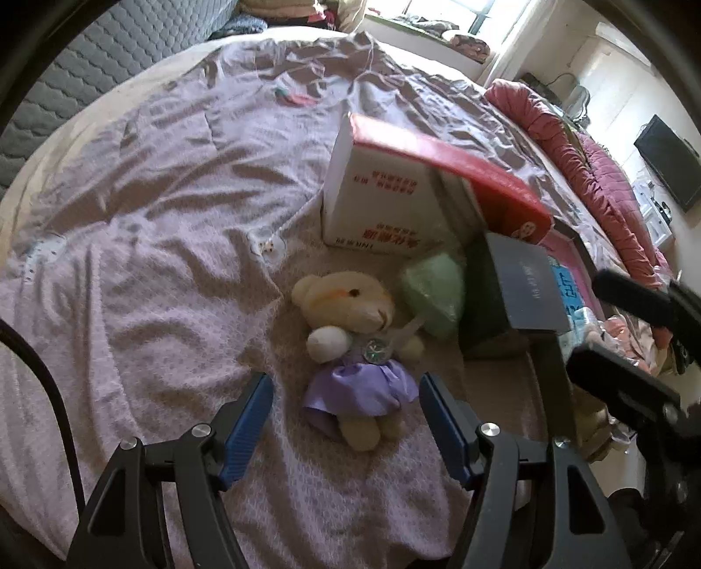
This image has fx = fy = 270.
### Quick check: how far is the surface at (366, 308) from the surface at (218, 265)? [inches] Return JSON.
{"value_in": 3.7}

### How far back from the lens is the surface at (509, 110)? [inches] Return JSON.
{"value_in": 29.8}

### How far from the camera would you say the surface at (547, 437) is? [inches] Return JSON.
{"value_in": 6.3}

### What's the depth of the surface at (426, 163) in this frame? [inches] Return JSON.
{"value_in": 5.5}

### farther from camera: the surface at (136, 373) or the surface at (352, 118)? Return JSON.
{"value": "surface at (352, 118)"}

